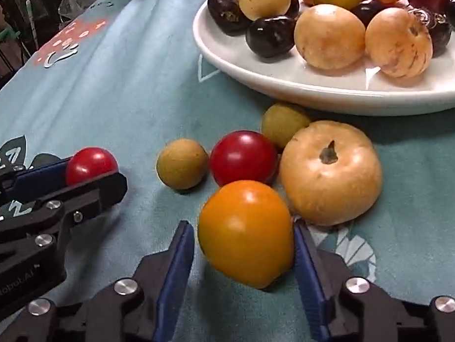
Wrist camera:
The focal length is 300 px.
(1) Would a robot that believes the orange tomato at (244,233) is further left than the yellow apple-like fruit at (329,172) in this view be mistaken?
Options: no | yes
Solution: no
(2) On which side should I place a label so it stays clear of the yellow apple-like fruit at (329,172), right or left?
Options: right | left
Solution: left
